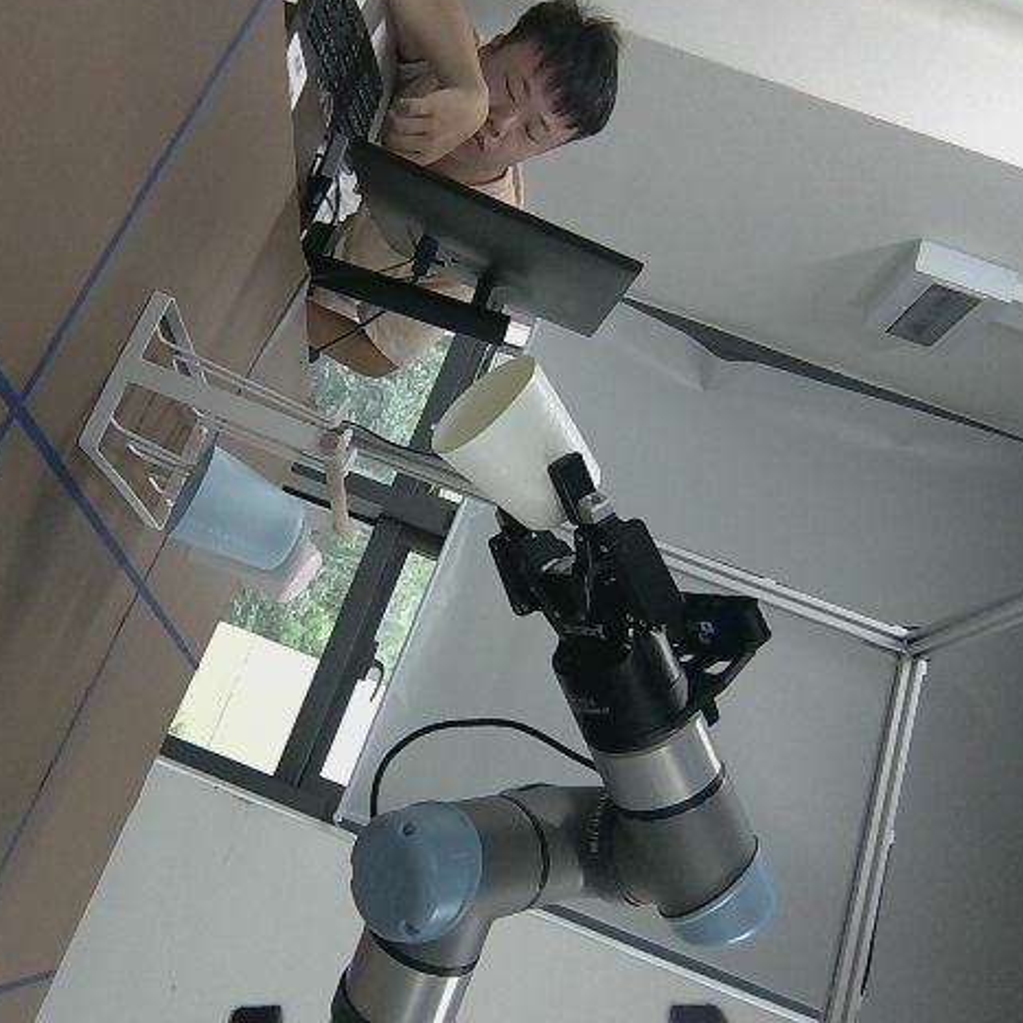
the light blue cup measured width: 90 mm
